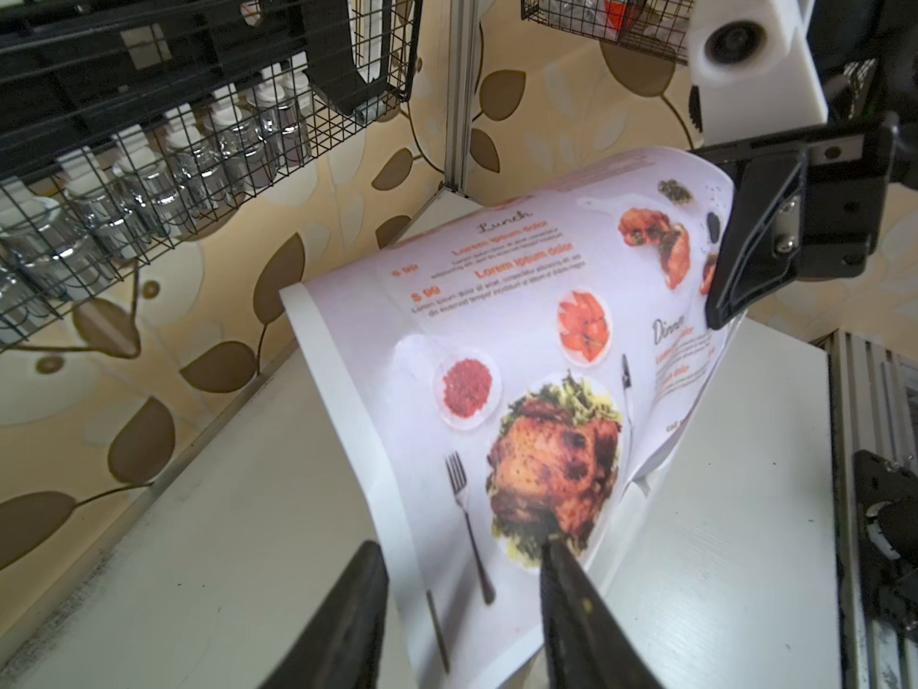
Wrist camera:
the rack near x=108, y=120 offset left or right of the jaws - Left by 14.5 centimetres.
the rack near x=108, y=120 along-axis offset from the jaw tips - 11.5 centimetres.
